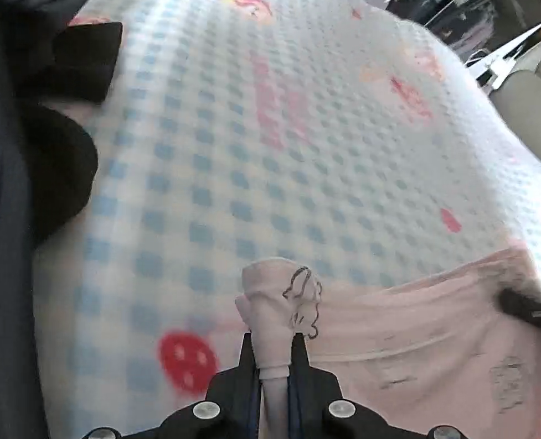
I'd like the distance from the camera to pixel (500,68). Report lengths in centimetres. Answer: about 109.1 centimetres
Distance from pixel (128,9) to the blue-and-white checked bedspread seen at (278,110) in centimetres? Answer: about 22.3 centimetres
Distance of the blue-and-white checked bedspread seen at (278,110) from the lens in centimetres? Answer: about 32.0 centimetres
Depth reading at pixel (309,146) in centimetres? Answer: about 30.7 centimetres
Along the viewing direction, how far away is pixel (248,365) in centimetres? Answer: about 9.2 centimetres
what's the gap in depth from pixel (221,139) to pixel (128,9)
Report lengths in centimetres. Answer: about 6.3 centimetres
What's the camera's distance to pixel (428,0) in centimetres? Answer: about 160.3 centimetres
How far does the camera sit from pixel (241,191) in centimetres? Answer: about 23.4 centimetres
